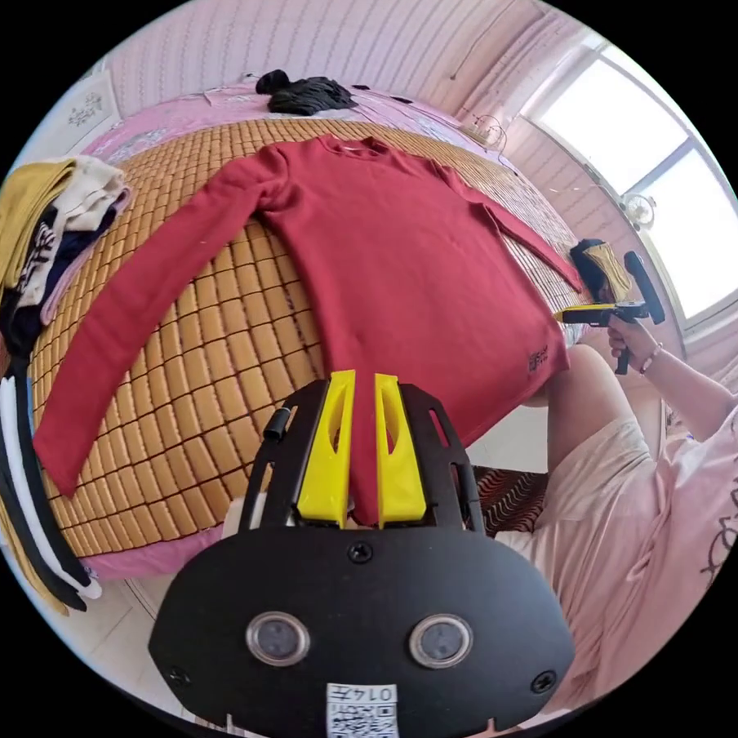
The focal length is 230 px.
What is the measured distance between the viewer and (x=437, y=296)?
280 mm

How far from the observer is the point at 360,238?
272 millimetres

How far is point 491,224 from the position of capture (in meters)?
0.389

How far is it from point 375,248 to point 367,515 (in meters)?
0.302

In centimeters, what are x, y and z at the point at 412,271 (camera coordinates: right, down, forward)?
(5.6, -12.7, 28.0)

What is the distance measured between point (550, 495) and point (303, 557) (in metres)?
0.393

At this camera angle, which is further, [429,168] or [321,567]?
[429,168]

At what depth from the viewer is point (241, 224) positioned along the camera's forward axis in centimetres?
21.2

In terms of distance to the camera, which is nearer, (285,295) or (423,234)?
(285,295)

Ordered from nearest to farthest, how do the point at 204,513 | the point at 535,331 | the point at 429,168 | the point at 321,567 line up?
the point at 321,567 < the point at 204,513 < the point at 535,331 < the point at 429,168

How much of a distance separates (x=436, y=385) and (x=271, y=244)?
0.252 m

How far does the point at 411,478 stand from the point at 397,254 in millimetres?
284

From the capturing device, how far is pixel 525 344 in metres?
0.309

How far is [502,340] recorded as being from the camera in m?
0.294

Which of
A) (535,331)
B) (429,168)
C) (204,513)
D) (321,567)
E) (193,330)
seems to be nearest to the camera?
(321,567)

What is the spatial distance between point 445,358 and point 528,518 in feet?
0.947

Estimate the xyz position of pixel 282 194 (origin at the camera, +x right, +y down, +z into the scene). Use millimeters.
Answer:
(-115, -232, 243)

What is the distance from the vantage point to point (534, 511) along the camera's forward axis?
26.3cm

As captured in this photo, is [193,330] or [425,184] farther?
[425,184]

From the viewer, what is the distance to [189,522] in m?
0.139

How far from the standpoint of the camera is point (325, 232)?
0.255m

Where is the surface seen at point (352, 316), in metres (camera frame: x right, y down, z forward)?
(-0.017, -0.055, 0.236)

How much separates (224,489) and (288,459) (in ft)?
0.476
